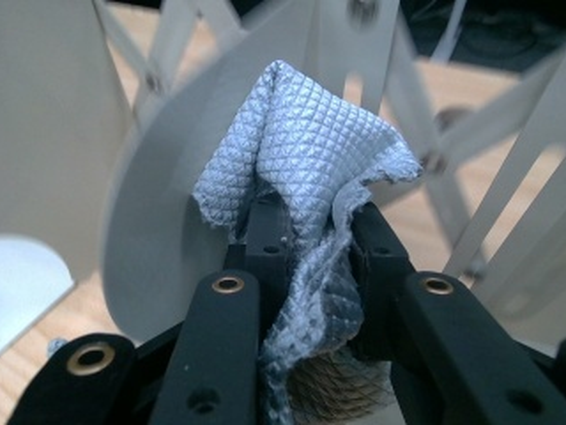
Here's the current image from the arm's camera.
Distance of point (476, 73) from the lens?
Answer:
34.8 cm
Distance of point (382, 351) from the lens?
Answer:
8.2 cm
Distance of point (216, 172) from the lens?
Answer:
10.2 cm
